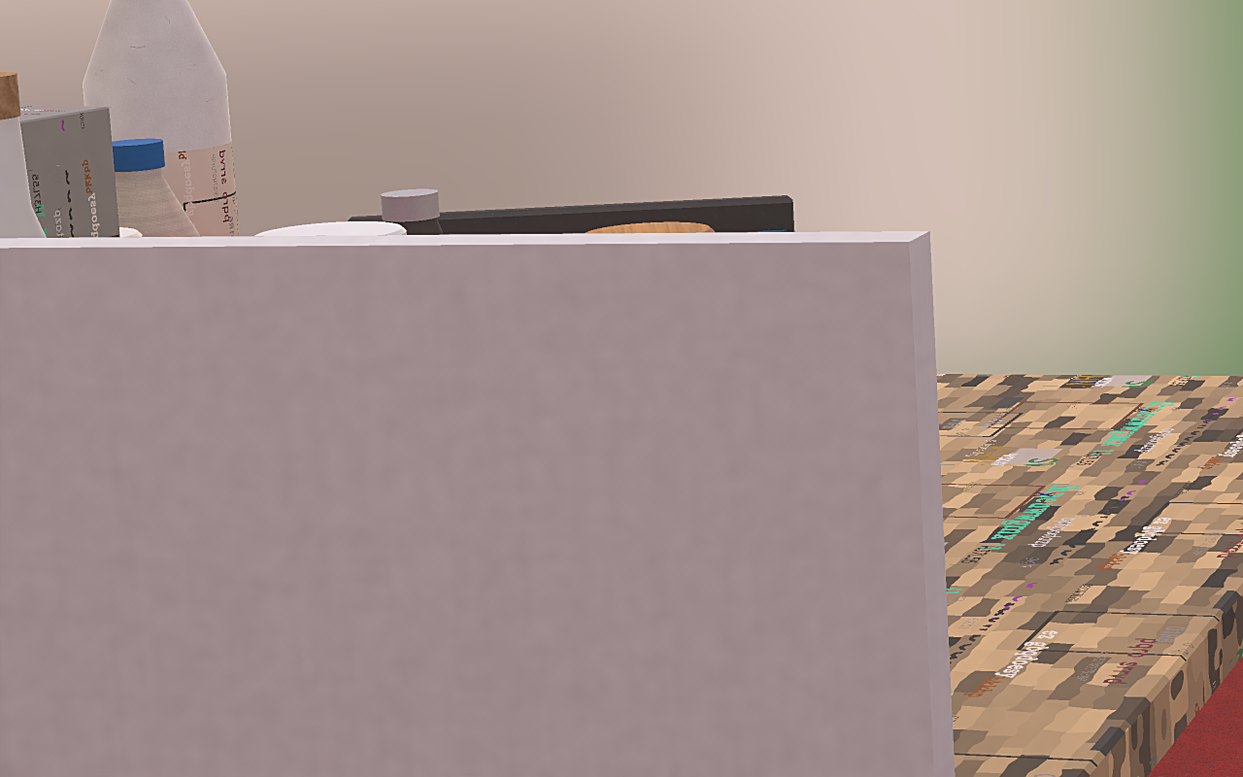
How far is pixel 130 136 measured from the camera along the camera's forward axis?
187.9cm

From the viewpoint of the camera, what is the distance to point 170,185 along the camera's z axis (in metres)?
1.883

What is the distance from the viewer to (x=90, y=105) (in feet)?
6.207

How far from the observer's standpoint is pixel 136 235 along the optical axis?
1.661 metres

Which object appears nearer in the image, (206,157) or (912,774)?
(912,774)

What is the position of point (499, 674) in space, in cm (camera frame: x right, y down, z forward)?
(-3.5, 8.3, 104.0)

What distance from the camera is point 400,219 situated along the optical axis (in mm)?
1864

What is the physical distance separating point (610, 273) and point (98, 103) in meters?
0.930

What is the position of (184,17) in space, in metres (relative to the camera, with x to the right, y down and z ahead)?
(-0.230, -0.195, 1.891)

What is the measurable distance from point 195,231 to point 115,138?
10.8 centimetres

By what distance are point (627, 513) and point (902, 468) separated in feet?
0.271

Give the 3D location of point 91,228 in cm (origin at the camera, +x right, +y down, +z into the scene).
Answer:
(-23.4, -7.1, 159.0)

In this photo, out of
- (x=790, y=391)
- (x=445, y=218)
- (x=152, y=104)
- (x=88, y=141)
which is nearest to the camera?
(x=790, y=391)

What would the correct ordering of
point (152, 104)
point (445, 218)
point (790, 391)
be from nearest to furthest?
point (790, 391) → point (152, 104) → point (445, 218)

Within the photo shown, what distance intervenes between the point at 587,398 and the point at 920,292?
0.101m

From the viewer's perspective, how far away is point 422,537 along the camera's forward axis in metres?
1.040

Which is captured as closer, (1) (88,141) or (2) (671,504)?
(2) (671,504)

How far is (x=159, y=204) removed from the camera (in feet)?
5.865

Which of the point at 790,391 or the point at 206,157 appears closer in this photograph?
the point at 790,391

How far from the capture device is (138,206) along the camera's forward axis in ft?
5.850

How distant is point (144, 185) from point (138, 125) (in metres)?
0.098

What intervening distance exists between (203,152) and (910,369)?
38.07 inches

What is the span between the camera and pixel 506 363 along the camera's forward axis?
3.348ft
